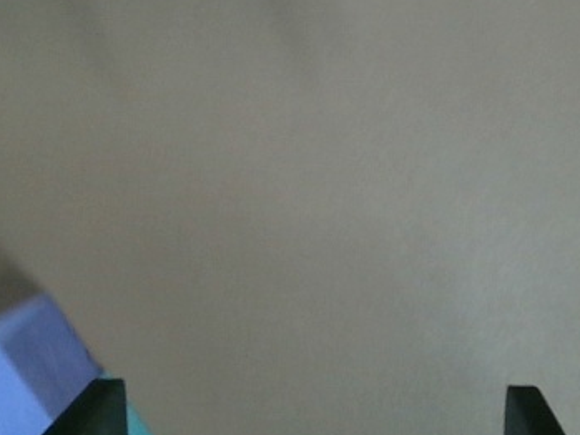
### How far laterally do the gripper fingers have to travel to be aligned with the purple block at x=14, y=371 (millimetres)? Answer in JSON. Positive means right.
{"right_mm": -154}

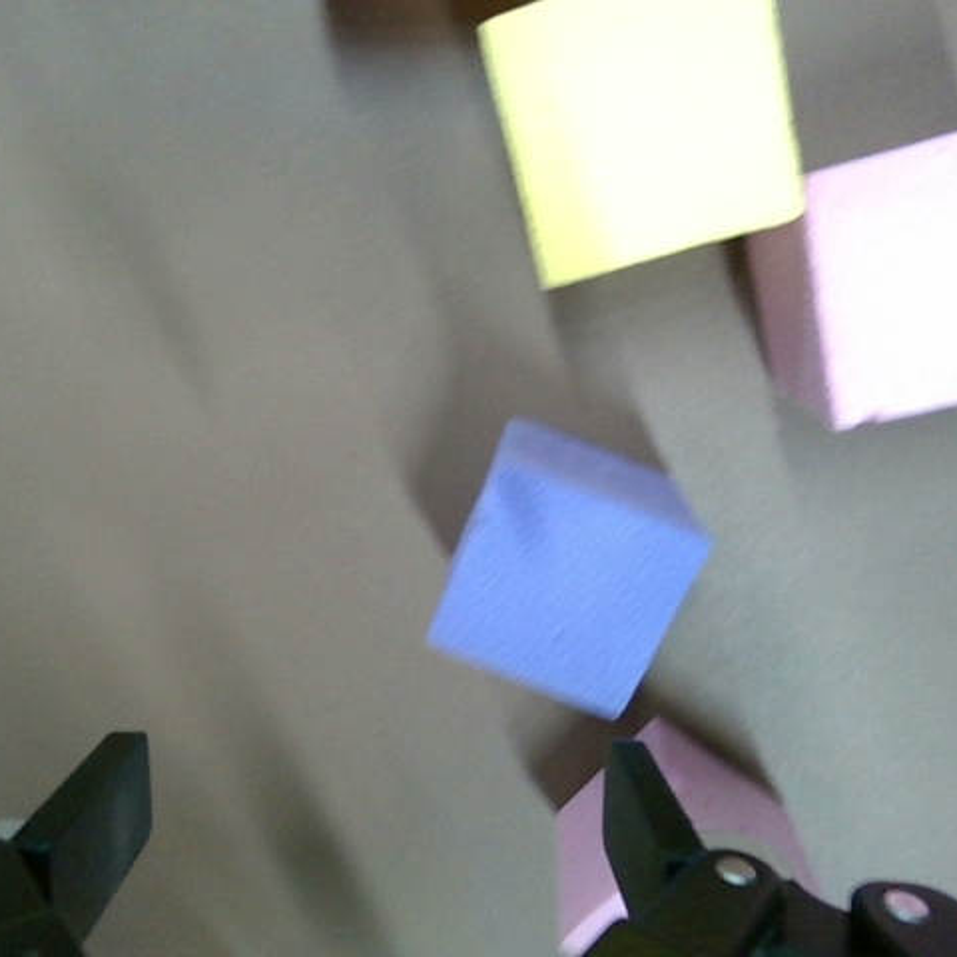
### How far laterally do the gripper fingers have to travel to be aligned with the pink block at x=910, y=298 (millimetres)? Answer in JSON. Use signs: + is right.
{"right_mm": 122}

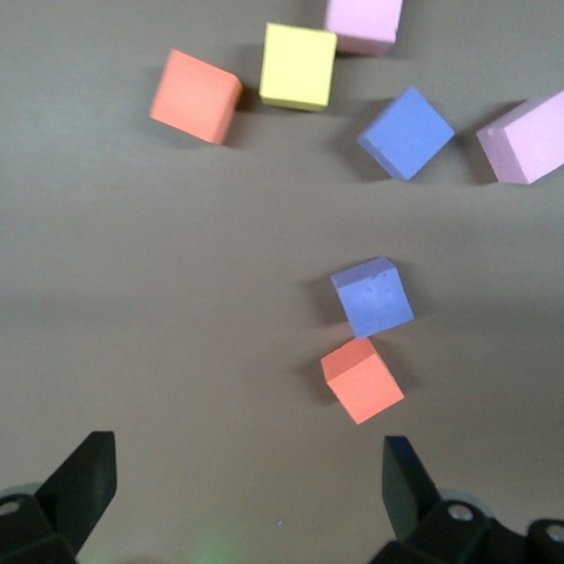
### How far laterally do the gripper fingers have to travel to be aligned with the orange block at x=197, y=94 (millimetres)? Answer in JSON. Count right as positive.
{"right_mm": -63}

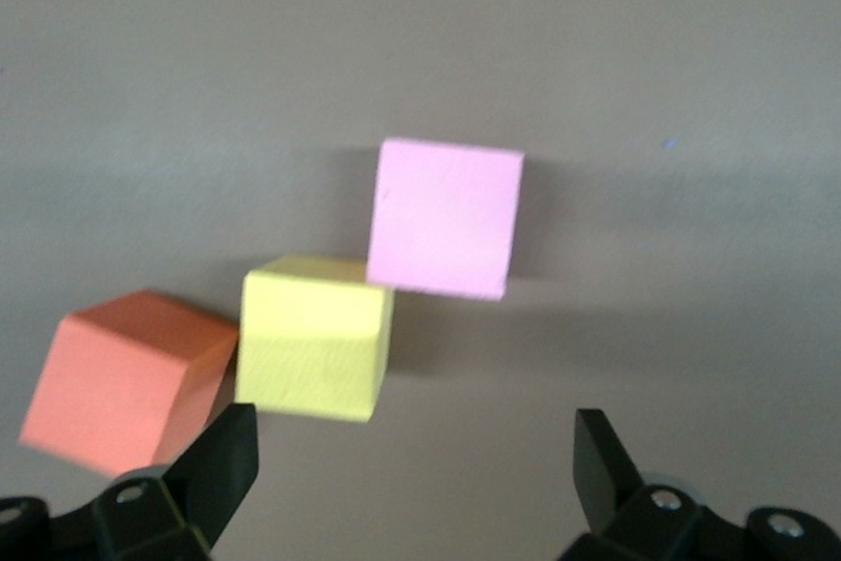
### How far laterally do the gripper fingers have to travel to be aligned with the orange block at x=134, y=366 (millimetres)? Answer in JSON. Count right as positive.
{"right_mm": -130}

